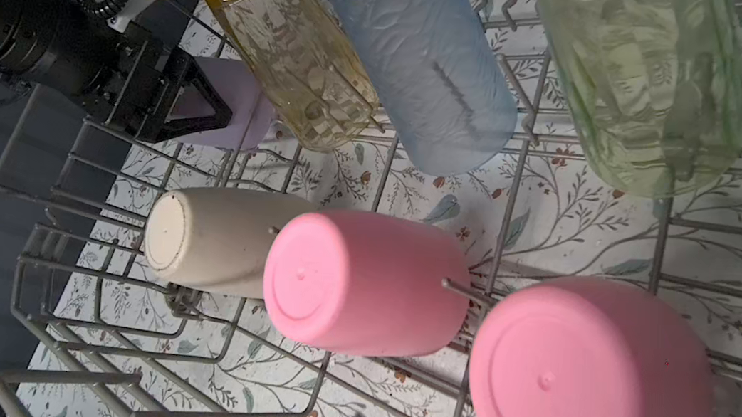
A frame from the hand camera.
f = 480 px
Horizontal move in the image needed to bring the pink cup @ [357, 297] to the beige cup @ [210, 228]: left.
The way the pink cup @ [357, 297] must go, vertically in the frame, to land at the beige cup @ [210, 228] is up.
